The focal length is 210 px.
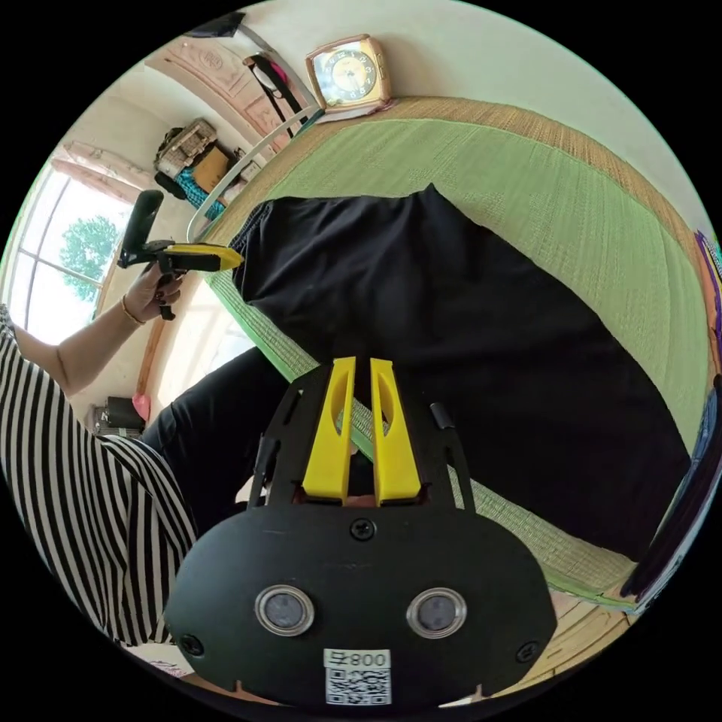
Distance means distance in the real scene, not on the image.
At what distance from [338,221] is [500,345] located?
279mm

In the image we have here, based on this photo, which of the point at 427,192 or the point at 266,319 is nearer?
the point at 427,192

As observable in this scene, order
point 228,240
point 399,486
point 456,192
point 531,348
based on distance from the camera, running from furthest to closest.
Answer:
point 228,240, point 456,192, point 531,348, point 399,486

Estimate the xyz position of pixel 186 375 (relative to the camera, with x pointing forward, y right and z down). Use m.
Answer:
(1.397, -1.487, 0.079)

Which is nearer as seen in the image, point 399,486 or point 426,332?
point 399,486

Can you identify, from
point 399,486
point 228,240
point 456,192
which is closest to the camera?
point 399,486

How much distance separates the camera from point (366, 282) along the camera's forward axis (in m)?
0.24

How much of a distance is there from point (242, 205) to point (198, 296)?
63.36 inches

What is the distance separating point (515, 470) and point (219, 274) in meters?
0.61

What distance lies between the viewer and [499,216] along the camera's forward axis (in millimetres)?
206

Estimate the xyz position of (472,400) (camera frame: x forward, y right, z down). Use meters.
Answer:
(0.183, 0.103, 0.032)

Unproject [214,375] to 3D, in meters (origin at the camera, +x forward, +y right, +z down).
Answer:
(0.318, -0.262, 0.017)

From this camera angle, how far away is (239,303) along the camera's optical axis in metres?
0.34

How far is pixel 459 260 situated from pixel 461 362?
0.11 meters

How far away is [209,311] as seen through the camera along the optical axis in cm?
139.8

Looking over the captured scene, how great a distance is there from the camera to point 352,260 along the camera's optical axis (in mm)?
250

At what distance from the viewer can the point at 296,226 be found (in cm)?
30.2

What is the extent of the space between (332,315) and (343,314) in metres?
0.01

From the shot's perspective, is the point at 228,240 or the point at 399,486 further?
the point at 228,240

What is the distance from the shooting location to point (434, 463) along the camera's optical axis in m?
0.07

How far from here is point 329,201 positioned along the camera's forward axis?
303mm

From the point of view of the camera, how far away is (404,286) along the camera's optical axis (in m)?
0.21

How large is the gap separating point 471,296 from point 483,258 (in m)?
0.05
